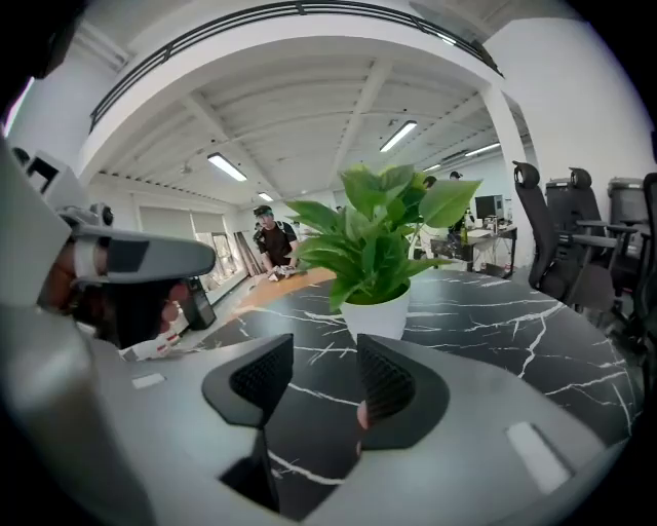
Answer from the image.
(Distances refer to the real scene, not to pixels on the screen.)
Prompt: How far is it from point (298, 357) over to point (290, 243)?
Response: Going straight from point (298, 357) to point (290, 243) covers 1.72 m.

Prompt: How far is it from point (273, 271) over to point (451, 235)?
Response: Going straight from point (273, 271) to point (451, 235) covers 2.02 m.

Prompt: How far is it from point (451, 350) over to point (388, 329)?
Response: Going straight from point (451, 350) to point (388, 329) covers 0.10 m.

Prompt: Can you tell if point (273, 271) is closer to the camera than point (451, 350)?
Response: No

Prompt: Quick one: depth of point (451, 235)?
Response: Measured from the camera, point (451, 235) is 1.40 m away.

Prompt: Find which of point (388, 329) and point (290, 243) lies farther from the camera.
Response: As for point (388, 329) and point (290, 243), the farther away is point (290, 243).

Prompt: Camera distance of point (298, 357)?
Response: The camera sees point (298, 357) at a depth of 0.24 m.

